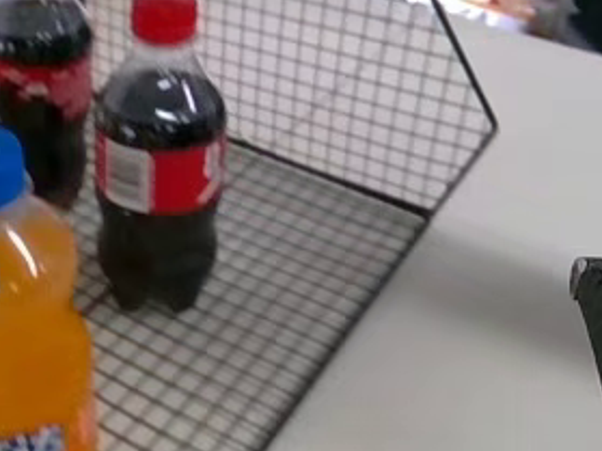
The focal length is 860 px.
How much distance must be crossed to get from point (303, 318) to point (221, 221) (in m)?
0.084

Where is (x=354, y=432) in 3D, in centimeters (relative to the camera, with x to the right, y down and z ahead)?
(2.2, 8.8, 36.5)

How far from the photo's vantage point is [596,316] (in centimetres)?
10.3

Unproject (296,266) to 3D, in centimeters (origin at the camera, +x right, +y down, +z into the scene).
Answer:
(-0.3, 2.1, 44.9)

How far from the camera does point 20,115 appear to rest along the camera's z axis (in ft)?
1.316

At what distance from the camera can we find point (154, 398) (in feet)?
1.204

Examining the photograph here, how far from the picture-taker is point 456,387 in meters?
0.394

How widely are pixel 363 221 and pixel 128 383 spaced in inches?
6.90

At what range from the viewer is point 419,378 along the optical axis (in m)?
0.395

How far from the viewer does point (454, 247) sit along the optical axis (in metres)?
0.479

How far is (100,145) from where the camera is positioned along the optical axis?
356 mm

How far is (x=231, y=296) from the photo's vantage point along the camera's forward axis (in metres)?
0.424

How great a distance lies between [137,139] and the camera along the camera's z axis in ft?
1.139

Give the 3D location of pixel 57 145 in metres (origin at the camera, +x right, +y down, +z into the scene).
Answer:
(-0.123, -0.040, 0.419)

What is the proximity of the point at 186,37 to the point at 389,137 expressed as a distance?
24.8 cm
